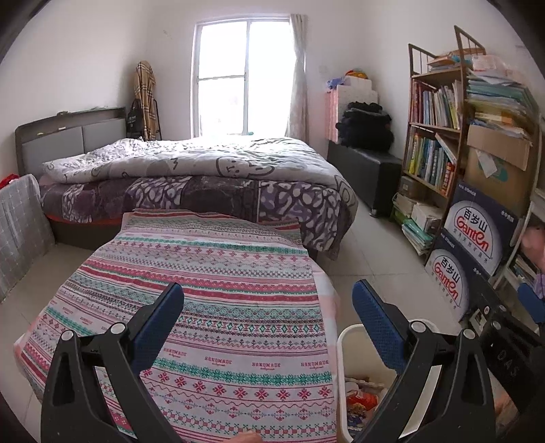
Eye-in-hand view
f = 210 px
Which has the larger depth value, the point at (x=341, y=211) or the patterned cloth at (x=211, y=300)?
The point at (x=341, y=211) is further.
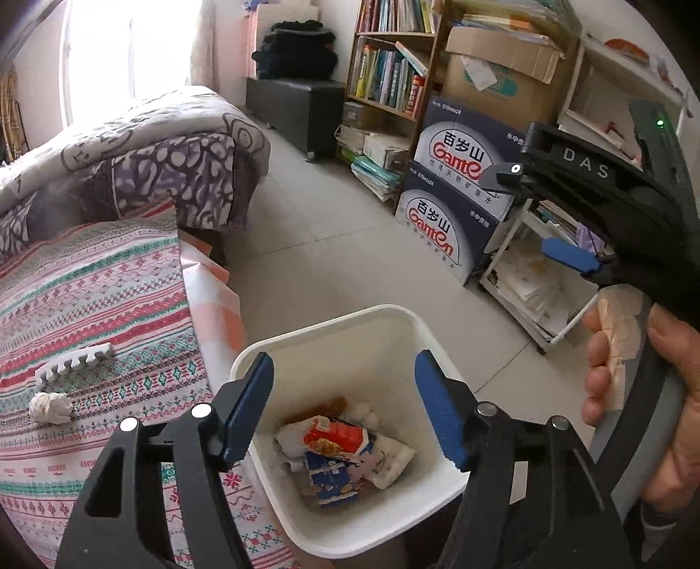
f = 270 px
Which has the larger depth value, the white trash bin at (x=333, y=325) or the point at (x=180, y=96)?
The point at (x=180, y=96) is further.
